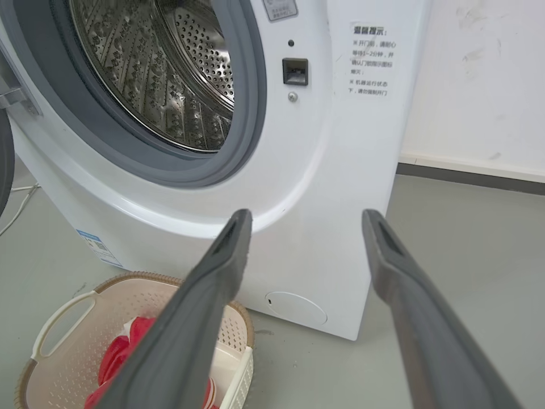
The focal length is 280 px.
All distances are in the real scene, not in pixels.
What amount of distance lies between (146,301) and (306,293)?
0.32 meters

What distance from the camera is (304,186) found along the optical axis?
0.30 m

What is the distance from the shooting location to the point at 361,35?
187 mm

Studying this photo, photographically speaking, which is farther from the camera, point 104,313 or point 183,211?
point 104,313

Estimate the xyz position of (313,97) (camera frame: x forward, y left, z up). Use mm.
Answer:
(250, -37, 97)

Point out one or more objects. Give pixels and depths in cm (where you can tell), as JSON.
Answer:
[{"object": "clothes", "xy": [116, 351], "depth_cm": 52.5}, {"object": "dark skirting", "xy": [507, 182], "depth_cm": 75.4}, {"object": "basket", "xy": [71, 318]}]

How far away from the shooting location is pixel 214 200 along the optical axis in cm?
41.0

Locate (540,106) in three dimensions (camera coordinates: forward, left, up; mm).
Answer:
(610, -672, 248)

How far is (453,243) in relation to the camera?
0.66m

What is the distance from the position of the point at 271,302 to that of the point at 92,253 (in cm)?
54.6

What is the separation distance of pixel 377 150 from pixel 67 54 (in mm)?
452

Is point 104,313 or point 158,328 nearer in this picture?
point 158,328

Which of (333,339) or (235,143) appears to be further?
(333,339)

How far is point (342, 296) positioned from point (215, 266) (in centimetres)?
37.5

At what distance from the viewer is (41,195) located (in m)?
1.03

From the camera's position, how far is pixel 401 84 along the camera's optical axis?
0.20 m

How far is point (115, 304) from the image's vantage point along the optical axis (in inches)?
20.92

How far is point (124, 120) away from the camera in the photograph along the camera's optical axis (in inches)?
18.91
